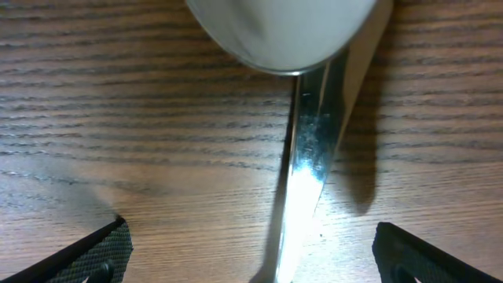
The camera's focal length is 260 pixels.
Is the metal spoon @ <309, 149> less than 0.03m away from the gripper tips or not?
no
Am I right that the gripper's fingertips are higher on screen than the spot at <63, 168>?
no
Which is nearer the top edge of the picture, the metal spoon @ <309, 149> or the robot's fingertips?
the metal spoon @ <309, 149>
